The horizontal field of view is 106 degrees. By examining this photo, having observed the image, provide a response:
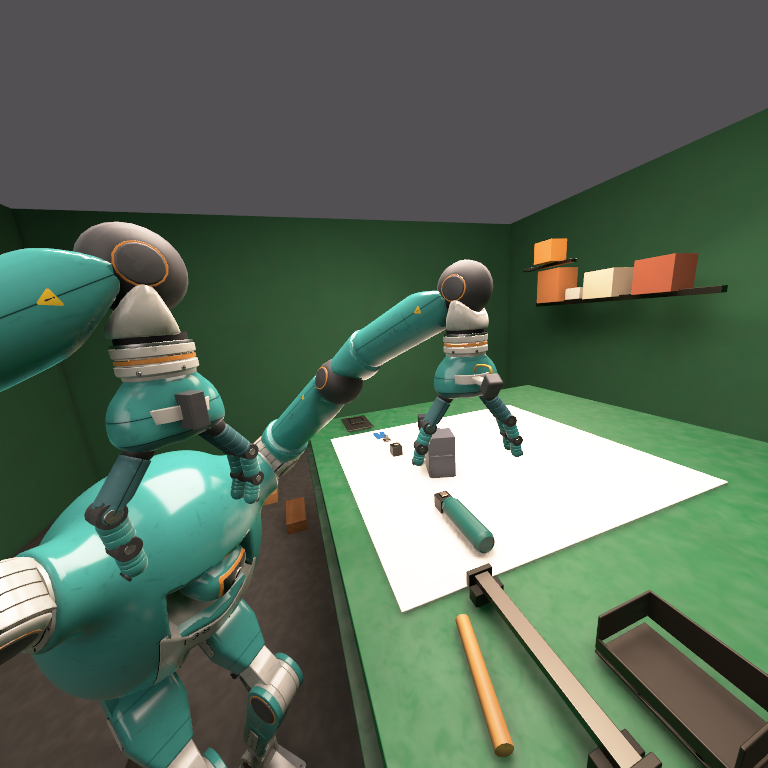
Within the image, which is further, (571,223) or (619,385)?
(571,223)

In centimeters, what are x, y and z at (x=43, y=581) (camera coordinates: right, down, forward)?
(-45.0, 26.1, 38.5)

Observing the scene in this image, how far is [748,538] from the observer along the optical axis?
2.411 ft

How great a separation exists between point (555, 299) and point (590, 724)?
2.745 meters

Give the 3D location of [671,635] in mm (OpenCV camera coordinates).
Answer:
(529, 463, 537)

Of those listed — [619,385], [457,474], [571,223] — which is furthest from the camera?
[571,223]

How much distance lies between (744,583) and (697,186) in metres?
2.738

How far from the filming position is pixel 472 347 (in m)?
0.379

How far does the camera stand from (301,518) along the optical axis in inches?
77.03

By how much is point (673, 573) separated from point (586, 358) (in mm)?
2836

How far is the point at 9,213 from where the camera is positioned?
2269mm

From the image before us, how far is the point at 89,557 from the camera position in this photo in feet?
1.397

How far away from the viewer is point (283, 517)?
2106 mm

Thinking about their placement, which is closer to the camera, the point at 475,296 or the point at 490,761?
the point at 475,296

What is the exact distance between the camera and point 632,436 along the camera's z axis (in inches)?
52.37

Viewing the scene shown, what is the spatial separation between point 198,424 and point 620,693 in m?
0.734

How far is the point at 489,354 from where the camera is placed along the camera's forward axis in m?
3.982

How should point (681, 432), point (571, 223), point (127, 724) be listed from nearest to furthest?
point (127, 724) → point (681, 432) → point (571, 223)

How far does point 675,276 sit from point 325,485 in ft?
7.718

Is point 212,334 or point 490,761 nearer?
point 490,761

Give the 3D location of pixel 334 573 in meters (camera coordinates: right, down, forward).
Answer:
(-0.133, 0.509, 0.782)

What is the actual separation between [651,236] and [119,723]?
12.204ft

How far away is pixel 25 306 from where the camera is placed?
180 mm
